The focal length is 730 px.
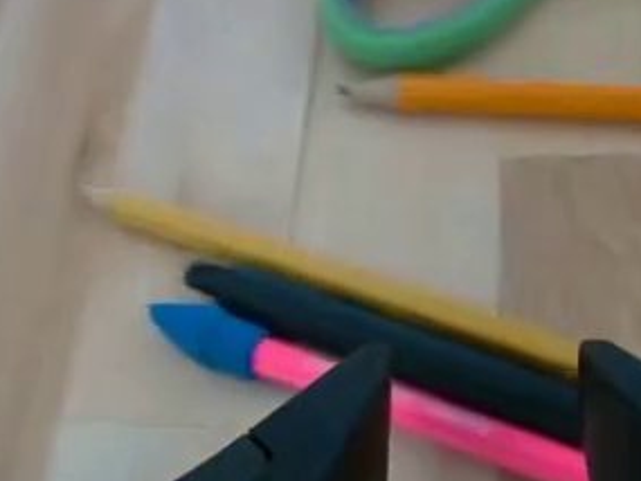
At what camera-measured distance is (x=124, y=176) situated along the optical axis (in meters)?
0.172

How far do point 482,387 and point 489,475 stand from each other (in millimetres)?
15

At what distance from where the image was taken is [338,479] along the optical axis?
7.1 centimetres

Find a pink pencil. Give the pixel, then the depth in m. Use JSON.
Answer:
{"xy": [439, 412], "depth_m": 0.125}

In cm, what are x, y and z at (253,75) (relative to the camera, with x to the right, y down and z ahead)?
(-1.5, -3.8, 17.4)

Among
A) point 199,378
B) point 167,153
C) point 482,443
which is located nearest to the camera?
point 482,443

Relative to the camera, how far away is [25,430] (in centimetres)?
15.2

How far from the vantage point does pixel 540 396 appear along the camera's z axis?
121mm

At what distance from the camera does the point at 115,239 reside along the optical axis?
0.165m

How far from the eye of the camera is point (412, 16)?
0.167 meters

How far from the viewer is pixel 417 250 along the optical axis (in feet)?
0.474

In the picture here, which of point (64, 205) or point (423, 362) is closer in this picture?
point (423, 362)

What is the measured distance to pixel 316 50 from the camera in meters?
0.172

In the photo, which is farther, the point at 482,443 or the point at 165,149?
the point at 165,149

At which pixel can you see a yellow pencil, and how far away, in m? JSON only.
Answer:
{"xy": [374, 293], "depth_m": 0.139}

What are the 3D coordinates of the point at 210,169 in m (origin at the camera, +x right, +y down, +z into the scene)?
(-0.024, -0.016, 0.166)

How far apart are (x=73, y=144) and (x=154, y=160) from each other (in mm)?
22
